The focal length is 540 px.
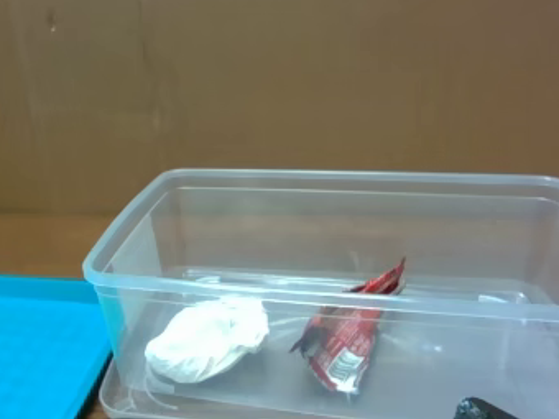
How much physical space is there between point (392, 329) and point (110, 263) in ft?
0.587

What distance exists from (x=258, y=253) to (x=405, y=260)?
123 millimetres

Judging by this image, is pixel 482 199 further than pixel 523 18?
No

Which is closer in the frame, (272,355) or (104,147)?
(272,355)

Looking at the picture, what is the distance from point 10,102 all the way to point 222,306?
443 mm

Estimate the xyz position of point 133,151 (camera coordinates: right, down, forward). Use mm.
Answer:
(-171, -68, 610)

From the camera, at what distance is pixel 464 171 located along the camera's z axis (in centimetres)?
61.5

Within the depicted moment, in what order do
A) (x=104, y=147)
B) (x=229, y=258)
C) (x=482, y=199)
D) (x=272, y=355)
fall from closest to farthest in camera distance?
(x=272, y=355), (x=482, y=199), (x=229, y=258), (x=104, y=147)

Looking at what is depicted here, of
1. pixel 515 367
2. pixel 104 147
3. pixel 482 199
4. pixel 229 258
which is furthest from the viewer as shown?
pixel 104 147

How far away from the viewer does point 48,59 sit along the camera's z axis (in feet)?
1.860

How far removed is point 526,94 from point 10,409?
0.550 m

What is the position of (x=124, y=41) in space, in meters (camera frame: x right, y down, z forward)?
(-0.167, -0.180, 0.559)

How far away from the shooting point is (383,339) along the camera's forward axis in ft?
0.982

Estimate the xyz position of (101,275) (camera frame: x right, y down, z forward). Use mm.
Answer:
(-105, 39, 301)

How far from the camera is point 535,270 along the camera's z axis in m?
0.455

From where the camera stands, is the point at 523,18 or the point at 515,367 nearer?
the point at 515,367

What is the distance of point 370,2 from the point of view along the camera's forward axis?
54.4 centimetres

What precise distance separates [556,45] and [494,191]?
0.211m

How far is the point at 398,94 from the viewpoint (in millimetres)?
580

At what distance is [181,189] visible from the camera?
1.499 feet

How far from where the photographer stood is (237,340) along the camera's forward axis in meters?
0.344

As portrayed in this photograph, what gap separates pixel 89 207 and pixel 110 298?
36.2 centimetres

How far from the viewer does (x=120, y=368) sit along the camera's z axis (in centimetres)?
34.8
